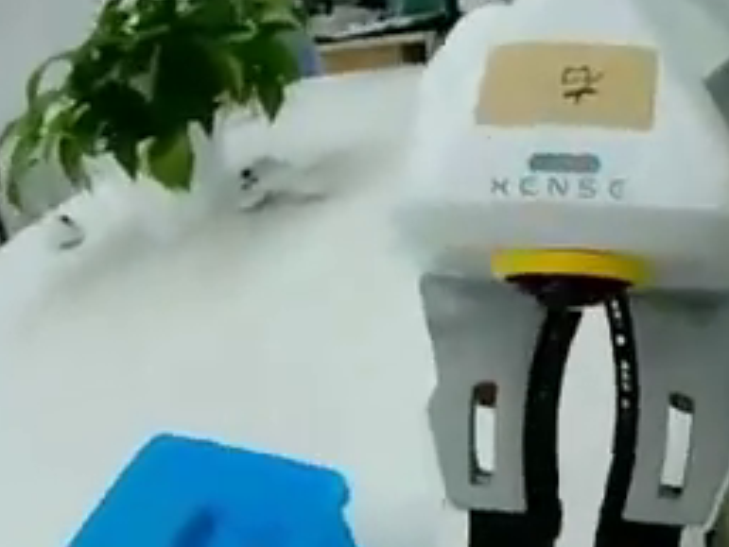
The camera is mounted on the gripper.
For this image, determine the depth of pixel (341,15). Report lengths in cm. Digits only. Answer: 491.4
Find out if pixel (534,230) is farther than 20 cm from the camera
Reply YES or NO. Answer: NO.
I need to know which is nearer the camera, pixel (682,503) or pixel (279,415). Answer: pixel (682,503)
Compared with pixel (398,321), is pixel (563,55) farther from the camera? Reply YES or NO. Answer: NO.
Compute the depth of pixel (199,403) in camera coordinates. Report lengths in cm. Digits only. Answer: 40.0
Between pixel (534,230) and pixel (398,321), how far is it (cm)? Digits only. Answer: 35.3
